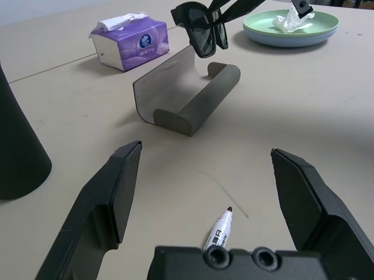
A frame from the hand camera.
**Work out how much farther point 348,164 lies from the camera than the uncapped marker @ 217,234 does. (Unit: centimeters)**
Roughly 5.8 cm.

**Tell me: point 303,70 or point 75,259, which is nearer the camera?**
It looks like point 75,259 is nearer.

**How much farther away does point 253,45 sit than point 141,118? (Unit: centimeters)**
Roughly 17.7 cm farther from the camera.

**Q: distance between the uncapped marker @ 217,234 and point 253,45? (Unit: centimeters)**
approx 44.1 cm

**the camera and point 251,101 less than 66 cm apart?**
yep

